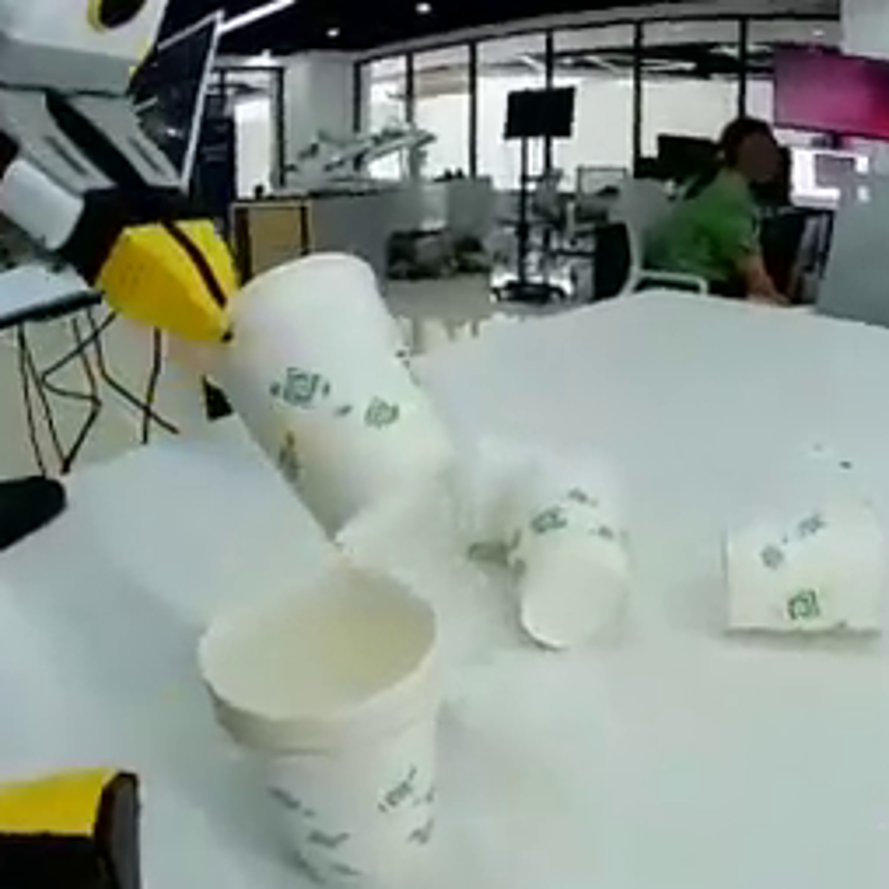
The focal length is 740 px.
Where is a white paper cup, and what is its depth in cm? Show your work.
Position in the image: (320, 383)
Opposite edges: (248, 428), (402, 351)
Size in the image = sqrt((402 - 248)^2 + (428 - 351)^2) = 172 px
True size: about 5.7 cm
Distance = focal length * true size / size in the image = 740 * 5.7 / 172 = 24.5 cm
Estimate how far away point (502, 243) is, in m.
5.235
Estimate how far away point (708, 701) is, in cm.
31.9
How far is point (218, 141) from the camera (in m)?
4.907
